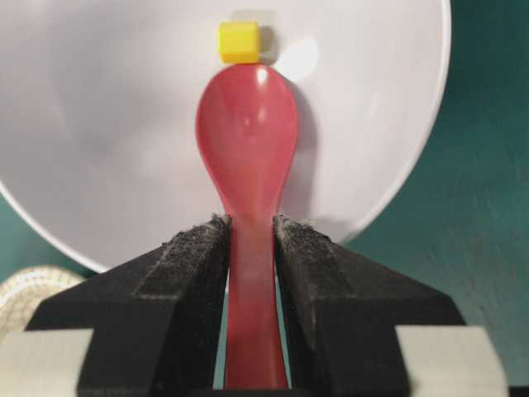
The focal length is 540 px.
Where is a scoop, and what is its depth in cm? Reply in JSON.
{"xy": [249, 125], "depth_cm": 19.2}
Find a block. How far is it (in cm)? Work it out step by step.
Location: (238, 40)
Endpoints: (239, 21), (239, 63)
Span in the image = 63 − 21 = 42 px
True span ≈ 1.5 cm
Depth = focal length × true span ÷ span in the image = 540 × 1.5 ÷ 42 = 19.3 cm
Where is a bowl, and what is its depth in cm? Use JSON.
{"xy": [107, 125], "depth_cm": 20.3}
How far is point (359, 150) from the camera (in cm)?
17.5
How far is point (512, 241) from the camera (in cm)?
22.6
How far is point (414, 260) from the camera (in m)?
0.23
